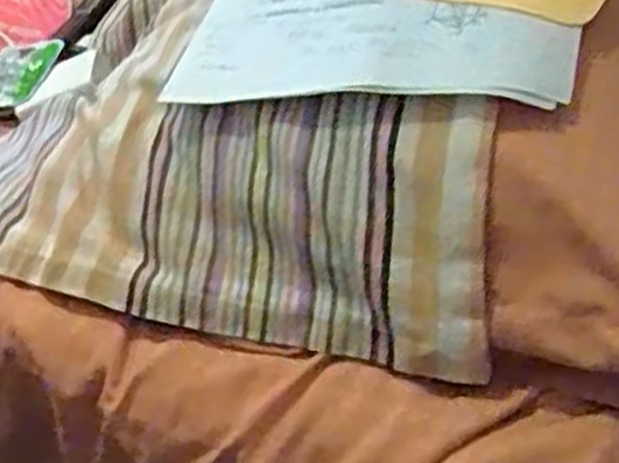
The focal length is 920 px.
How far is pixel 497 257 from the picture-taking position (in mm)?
408

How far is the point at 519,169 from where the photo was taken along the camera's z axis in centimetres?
41.5

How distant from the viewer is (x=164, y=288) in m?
0.478

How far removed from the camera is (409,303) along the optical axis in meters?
0.426

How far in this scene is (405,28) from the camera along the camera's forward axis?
1.496ft

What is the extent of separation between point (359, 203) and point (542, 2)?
0.448ft

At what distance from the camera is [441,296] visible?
419 millimetres

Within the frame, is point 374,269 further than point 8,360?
No

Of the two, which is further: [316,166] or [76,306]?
[76,306]

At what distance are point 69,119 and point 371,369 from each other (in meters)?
0.259

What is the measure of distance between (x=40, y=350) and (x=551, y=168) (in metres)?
0.288

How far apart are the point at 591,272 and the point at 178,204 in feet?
0.714

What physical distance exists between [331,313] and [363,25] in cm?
14.9

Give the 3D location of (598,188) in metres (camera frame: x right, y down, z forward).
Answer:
(0.130, -0.019, 0.410)

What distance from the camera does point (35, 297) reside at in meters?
0.517

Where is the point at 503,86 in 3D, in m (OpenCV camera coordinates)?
(0.088, -0.066, 0.415)

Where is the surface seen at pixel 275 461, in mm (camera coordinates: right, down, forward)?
(-16, 110, 445)

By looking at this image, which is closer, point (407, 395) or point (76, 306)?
point (407, 395)

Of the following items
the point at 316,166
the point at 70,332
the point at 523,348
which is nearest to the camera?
the point at 523,348

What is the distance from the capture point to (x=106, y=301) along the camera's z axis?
0.491 metres

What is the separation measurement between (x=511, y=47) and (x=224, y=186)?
0.161 metres

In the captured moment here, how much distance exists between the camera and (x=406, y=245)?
430 mm

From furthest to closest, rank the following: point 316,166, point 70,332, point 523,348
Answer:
point 70,332 → point 316,166 → point 523,348
